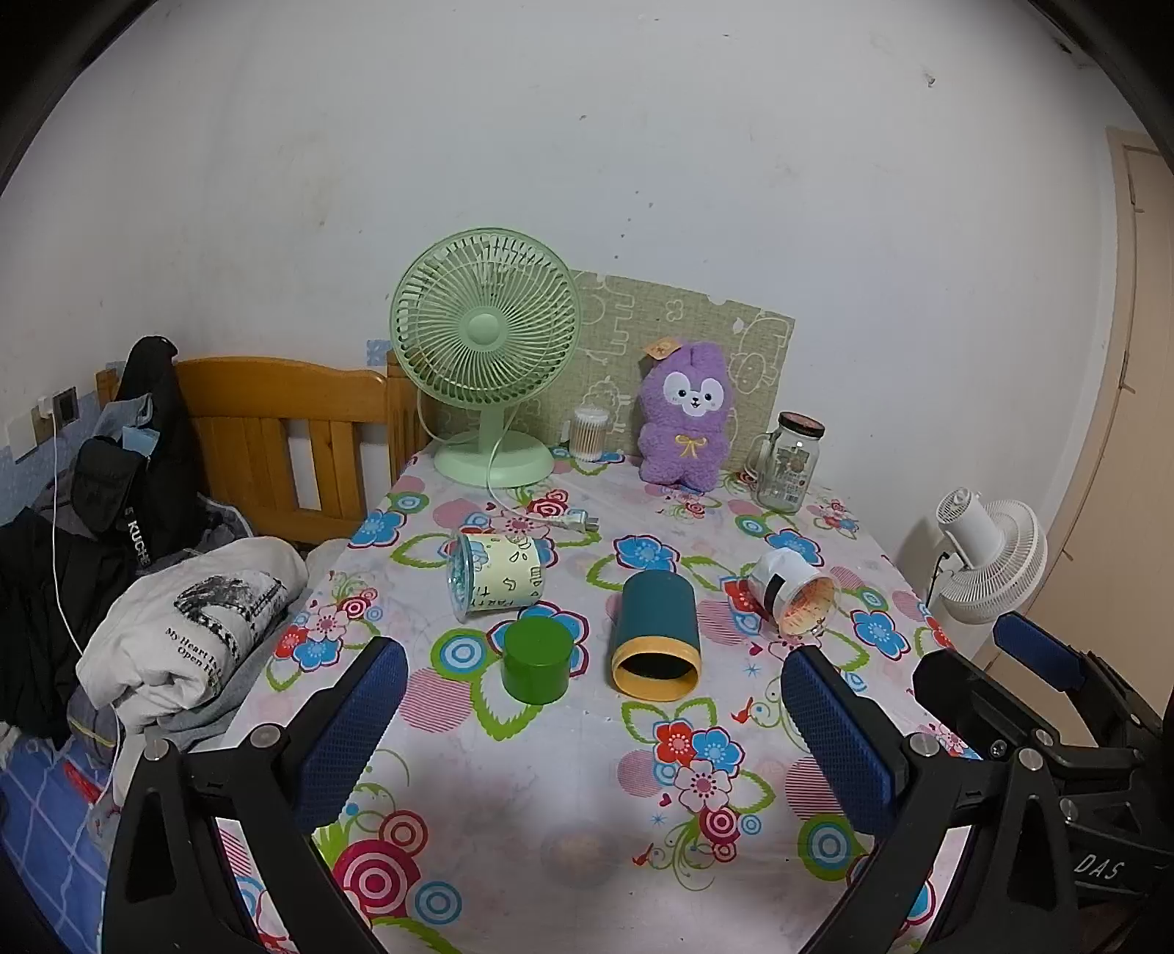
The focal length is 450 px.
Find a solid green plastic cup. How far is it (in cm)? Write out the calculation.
Position in the image: (536, 659)
Edge pixels: (502, 656), (570, 664)
Size in the image = √((570 − 502)² + (664 − 656)²) = 68 px
Actual size ≈ 4.7 cm
Distance = focal length × actual size / size in the image = 450 × 4.7 / 68 = 31.1 cm
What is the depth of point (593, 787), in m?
0.257
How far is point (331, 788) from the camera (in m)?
0.065
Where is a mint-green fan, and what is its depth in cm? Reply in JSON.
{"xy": [486, 346], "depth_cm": 45.7}
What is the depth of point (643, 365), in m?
0.685
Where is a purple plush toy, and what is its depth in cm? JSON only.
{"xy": [686, 415], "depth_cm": 62.6}
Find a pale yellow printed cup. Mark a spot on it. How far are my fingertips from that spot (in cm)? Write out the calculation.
Where the fingertips would meet: pixel (590, 630), depth ≈ 13.1 cm
Pale yellow printed cup: pixel (497, 577), depth ≈ 35.6 cm
Ahead = object depth − fingertip depth = 35.6 − 13.1 = 22.5 cm
Right of the fingertips ≈ -7.5 cm
Down from the fingertips ≈ 1.7 cm
Total distance = √(ahead² + right² + down²) = √(22.5² + (-7.5)² + 1.7²) = 23.8 cm
